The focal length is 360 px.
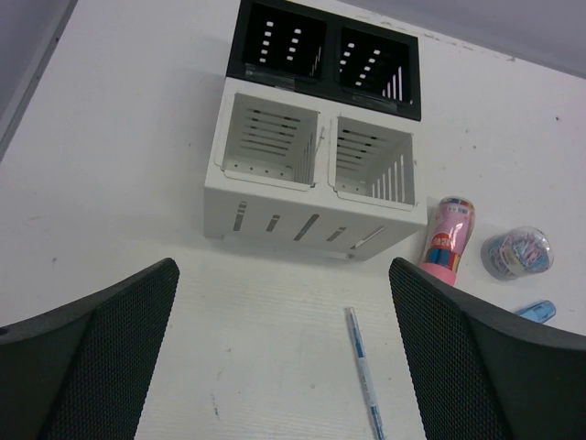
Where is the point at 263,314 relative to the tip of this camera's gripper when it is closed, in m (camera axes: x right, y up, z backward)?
(-0.029, -0.072, -0.226)

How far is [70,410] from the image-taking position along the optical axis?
0.079 metres

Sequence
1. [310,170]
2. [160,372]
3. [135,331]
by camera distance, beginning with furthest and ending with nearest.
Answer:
[160,372] → [310,170] → [135,331]

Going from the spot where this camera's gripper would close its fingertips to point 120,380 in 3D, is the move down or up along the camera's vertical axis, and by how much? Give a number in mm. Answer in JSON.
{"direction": "down", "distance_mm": 21}

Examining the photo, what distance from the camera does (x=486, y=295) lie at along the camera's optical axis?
1.452 ft

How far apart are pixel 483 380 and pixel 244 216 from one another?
261 millimetres

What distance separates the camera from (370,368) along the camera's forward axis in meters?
0.381

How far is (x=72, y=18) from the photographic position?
1.437 ft

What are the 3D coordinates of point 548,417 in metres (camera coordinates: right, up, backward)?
(0.043, -0.034, -0.061)

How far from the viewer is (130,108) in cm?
41.6

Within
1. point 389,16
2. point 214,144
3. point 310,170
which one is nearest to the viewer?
point 214,144

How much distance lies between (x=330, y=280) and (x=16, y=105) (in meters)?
0.405

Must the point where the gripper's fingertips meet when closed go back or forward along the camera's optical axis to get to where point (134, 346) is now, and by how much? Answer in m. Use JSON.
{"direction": "back", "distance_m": 0.038}

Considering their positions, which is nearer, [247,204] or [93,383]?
[93,383]

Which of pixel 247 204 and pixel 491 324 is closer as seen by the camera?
pixel 491 324

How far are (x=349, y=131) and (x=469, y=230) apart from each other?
19.9 centimetres

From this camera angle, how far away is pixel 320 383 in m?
0.364

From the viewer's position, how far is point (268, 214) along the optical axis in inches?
12.18

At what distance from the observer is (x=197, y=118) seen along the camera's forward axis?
43.1 cm

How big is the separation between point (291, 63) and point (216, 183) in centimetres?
20.5

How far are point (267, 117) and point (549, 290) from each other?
0.429 m

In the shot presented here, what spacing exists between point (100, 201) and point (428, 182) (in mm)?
398

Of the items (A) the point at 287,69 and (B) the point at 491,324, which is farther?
(A) the point at 287,69

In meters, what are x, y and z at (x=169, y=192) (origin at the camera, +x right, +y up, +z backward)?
(-0.142, 0.034, -0.394)

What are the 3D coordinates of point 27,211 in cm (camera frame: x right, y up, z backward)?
(-27.3, 1.1, -35.4)

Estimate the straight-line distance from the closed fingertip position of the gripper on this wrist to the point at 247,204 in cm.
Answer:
15.4

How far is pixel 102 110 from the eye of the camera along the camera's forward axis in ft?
1.336
